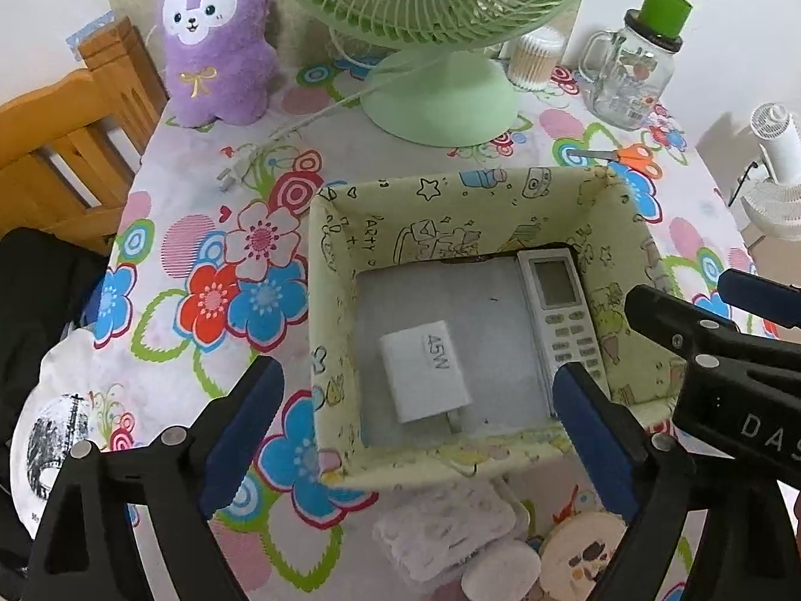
Teleop here, how wide is the white charger so I can set the jaws (m)? around 0.043 metres
